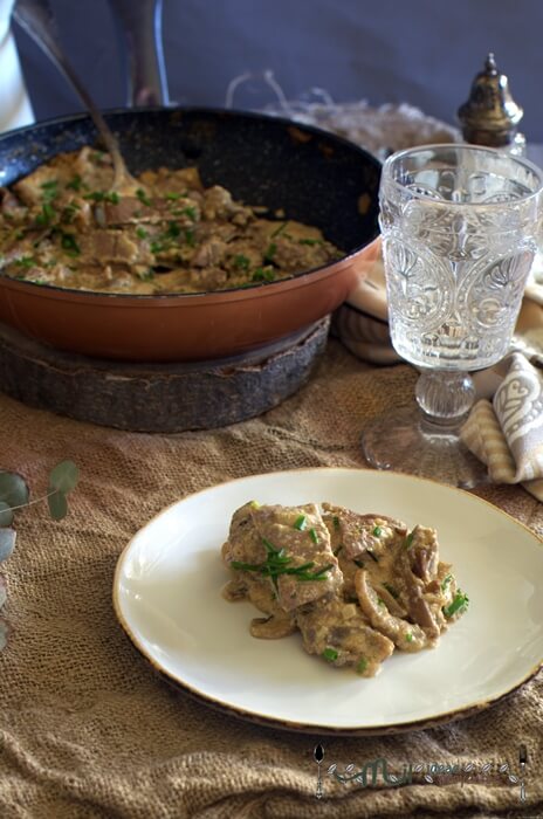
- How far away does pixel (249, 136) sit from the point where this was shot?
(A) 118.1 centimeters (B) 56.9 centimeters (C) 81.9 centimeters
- (A)
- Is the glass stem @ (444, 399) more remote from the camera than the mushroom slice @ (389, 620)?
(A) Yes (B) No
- (A)
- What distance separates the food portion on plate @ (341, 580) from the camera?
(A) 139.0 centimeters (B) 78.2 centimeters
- (B)
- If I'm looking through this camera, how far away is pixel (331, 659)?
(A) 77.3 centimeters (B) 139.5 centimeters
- (A)
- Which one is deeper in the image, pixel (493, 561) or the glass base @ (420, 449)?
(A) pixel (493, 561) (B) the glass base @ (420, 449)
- (B)
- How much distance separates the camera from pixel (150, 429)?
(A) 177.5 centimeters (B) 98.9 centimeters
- (B)
